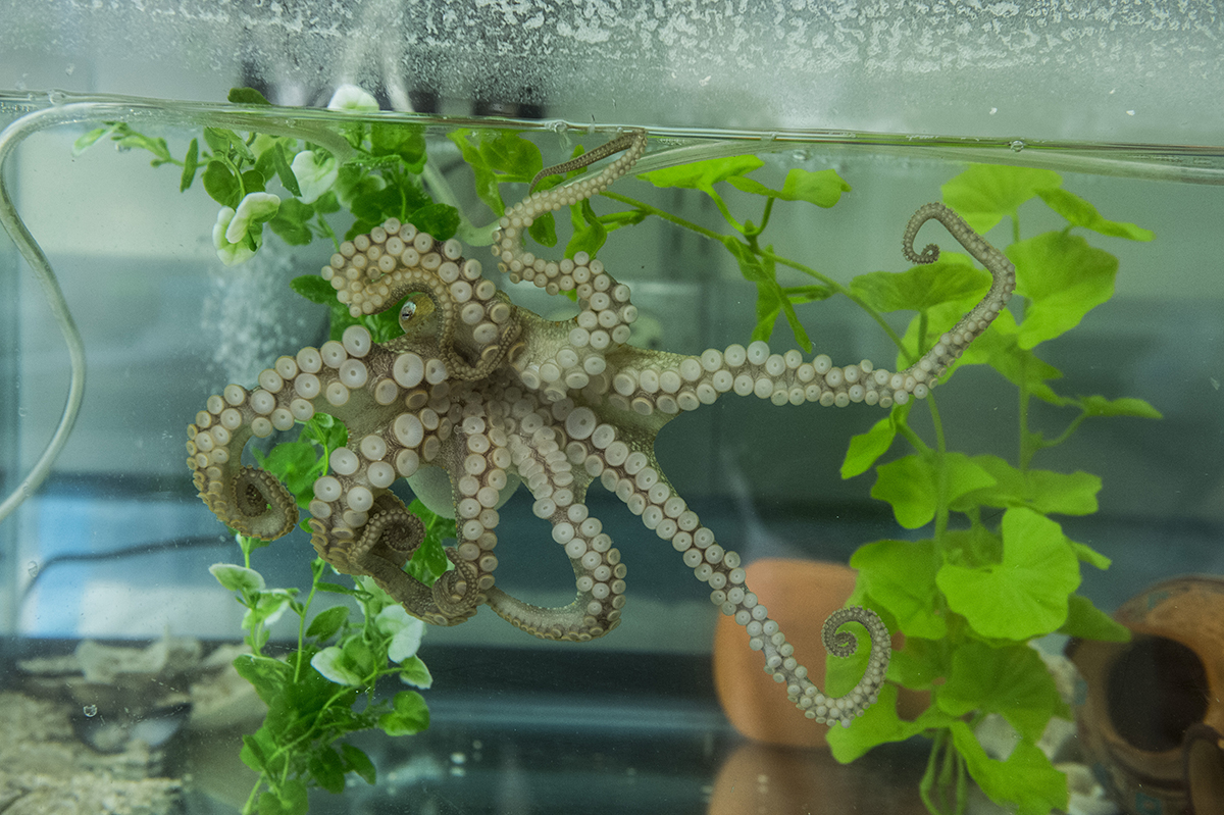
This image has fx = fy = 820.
Query: Is the clay pot at (802, 629) more than 0.06 m wide, edge to edge? Write 1 for yes and 0 for no.
Result: 1
Query: Report the longest visible dimension of the green foliage cluster at (990, 503).
Result: 0.401 m
Query: Looking at the picture, what's the actual width of the green plastic plant at (329, 638)?
Result: 0.123 m
Query: What's the physical length of the green plastic plant at (329, 638)?
Result: 0.424 m
Query: How much is the distance from the clay pot at (802, 629) to the green plastic plant at (329, 638)?
Result: 0.305 m
Query: What depth does the camera see the green plastic plant at (329, 638) at?
Result: 0.533 m
